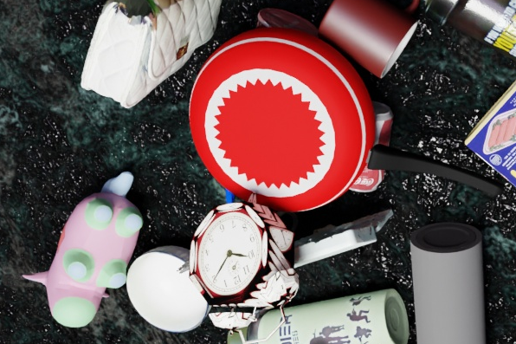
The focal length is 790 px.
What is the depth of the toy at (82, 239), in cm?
104.9
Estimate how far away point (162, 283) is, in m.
1.02
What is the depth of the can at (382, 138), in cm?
91.3
